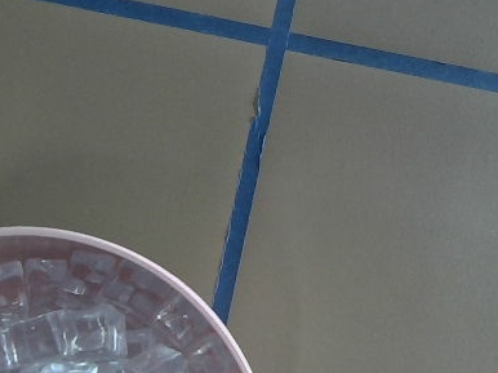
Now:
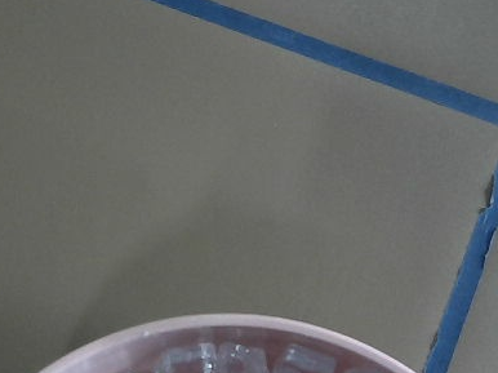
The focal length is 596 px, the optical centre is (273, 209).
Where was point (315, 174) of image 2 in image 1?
[109, 111]
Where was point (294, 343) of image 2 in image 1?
[76, 250]
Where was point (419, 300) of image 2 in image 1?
[211, 202]
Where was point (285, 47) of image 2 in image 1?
[67, 3]
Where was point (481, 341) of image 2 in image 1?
[266, 227]
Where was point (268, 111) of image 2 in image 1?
[62, 62]
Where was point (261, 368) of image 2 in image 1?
[60, 274]
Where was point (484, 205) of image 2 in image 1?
[253, 115]
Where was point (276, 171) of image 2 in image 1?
[77, 112]
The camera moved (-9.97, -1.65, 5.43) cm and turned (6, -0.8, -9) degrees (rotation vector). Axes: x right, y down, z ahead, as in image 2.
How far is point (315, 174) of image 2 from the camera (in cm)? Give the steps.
Same point in image 1: (109, 111)
Lens distortion: small
Without the rotation = (109, 111) rotated by (-6, 0.8, 9) degrees = (132, 151)
Parallax in x = 132 - 315 = -183 px
Pixels from centre = 132 - 273 = -141 px
Depth = (focal length * move right - pixels from centre * move ahead) / parallax = (596 * (-9.97) - (-141) * 5.43) / (-183) = (-5942.12 - (-765.63)) / (-183) = -5176.49 / (-183) = 28.3 cm
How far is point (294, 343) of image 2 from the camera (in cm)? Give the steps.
Same point in image 1: (76, 250)
Lens distortion: small
Without the rotation = (76, 250) rotated by (-6, 0.8, 9) degrees = (74, 282)
Parallax in x = 74 - 294 = -220 px
Pixels from centre = 74 - 273 = -199 px
Depth = (focal length * move right - pixels from centre * move ahead) / parallax = (596 * (-9.97) - (-199) * 5.43) / (-220) = (-5942.12 - (-1080.57)) / (-220) = -4861.55 / (-220) = 22.1 cm
